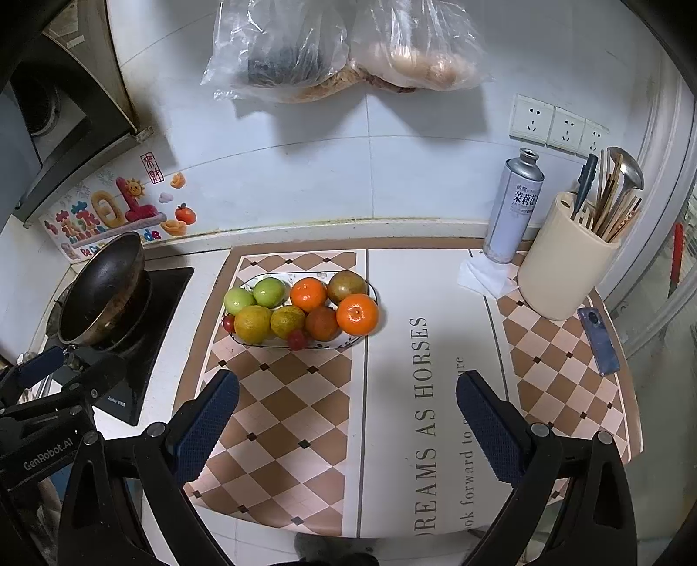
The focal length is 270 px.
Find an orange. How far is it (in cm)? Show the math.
Pixel: (356, 313)
Edge pixels: (336, 314), (378, 314)
Apparent span = 378 - 336 = 42 px
True span: about 6.1 cm
Distance = focal length * true span / apparent span = 270 * 6.1 / 42 = 39.2 cm
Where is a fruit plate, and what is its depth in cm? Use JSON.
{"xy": [342, 341], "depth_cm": 41.9}
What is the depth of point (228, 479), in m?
0.304
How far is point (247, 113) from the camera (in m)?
0.367
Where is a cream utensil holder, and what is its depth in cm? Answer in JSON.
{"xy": [565, 262], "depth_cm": 32.6}
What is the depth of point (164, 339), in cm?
47.0
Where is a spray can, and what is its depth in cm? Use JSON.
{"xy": [521, 180], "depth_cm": 35.5}
